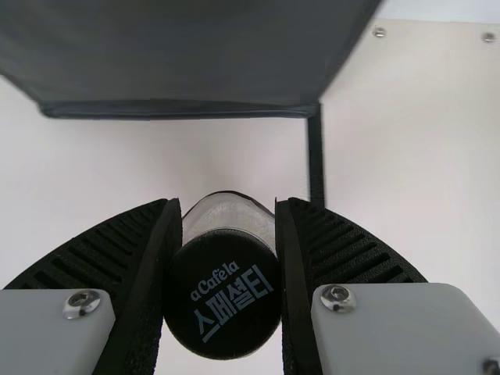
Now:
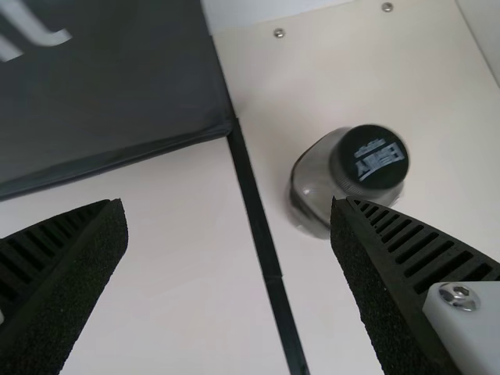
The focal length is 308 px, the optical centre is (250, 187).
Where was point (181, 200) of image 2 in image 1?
[248, 167]
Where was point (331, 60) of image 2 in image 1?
[421, 75]
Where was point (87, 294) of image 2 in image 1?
on the gripper
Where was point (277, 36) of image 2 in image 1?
[376, 35]
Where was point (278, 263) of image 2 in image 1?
hidden
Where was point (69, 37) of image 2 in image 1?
out of view
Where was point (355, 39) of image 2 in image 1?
[449, 61]
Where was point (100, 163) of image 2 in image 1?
[181, 109]
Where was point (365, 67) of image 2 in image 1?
[451, 91]
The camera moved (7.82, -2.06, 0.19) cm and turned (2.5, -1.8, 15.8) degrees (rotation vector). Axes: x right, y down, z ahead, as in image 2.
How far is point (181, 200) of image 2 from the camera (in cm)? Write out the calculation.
Match in image 1: (248, 167)
Lens distortion: small
Without the rotation = (248, 167) rotated by (-2.5, 1.8, -15.8) degrees = (254, 180)
Disparity in x = 254 - 181 = 73 px
Pixels from centre = 254 - 250 = 4 px
Depth = (focal length * move right - pixels from centre * move ahead) / disparity = (308 * 7.82 - 4 * 0.19) / 73 = (2408.56 - 0.76) / 73 = 2407.8 / 73 = 33.0 cm
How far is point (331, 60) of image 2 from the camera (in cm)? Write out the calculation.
Match in image 1: (421, 75)
Lens distortion: small
Without the rotation = (421, 75) rotated by (-2.5, 1.8, -15.8) degrees = (395, 45)
Disparity in x = 395 - 331 = 64 px
Pixels from centre = 395 - 250 = 145 px
Depth = (focal length * move right - pixels from centre * move ahead) / disparity = (308 * 7.82 - 145 * 0.19) / 64 = (2408.56 - 27.55) / 64 = 2381.01 / 64 = 37.2 cm
